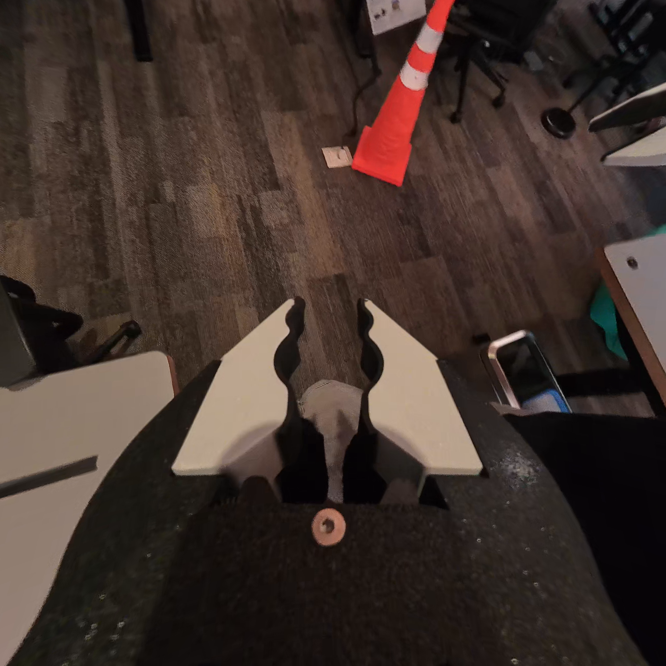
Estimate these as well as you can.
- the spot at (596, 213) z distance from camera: 1.77 m
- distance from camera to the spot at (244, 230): 1.35 m
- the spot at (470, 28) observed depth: 1.45 m
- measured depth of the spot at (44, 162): 1.27 m
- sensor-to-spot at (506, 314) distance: 1.47 m
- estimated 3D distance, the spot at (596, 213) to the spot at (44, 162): 3.01 m
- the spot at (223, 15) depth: 1.66 m
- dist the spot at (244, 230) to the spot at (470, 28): 1.57 m
